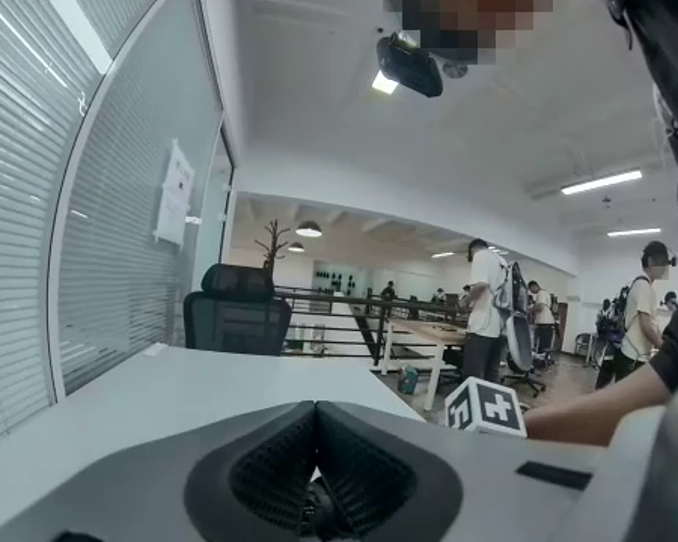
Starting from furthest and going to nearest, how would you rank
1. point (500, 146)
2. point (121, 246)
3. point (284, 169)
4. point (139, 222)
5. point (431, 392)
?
point (500, 146), point (284, 169), point (431, 392), point (139, 222), point (121, 246)

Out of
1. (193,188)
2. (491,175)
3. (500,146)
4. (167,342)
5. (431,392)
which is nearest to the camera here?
(167,342)

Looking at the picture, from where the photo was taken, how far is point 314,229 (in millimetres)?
3963

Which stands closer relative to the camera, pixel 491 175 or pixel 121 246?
pixel 121 246

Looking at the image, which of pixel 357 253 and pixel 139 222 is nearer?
pixel 139 222

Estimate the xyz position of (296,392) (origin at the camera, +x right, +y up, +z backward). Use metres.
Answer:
(-0.131, -0.384, -0.648)

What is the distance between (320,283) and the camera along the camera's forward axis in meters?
4.631

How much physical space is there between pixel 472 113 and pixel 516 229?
7.171 ft

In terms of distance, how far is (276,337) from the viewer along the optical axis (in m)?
0.962

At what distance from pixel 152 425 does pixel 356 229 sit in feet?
15.700

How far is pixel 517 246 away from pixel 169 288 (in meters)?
4.817

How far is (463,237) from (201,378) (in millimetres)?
3643

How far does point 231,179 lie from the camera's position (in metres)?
2.101

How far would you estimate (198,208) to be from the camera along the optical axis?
121.4 cm

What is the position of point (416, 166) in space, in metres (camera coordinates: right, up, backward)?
(1.079, 1.446, -2.976)

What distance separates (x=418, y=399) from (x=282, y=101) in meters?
3.853

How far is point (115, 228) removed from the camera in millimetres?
503

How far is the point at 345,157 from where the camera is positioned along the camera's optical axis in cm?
269.1

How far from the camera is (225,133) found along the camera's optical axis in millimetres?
1556

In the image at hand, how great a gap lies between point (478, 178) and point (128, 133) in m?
4.169

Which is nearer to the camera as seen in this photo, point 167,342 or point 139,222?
point 139,222

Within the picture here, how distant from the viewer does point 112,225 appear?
486 millimetres

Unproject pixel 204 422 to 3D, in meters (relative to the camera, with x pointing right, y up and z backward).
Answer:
(-0.310, -0.353, -0.408)
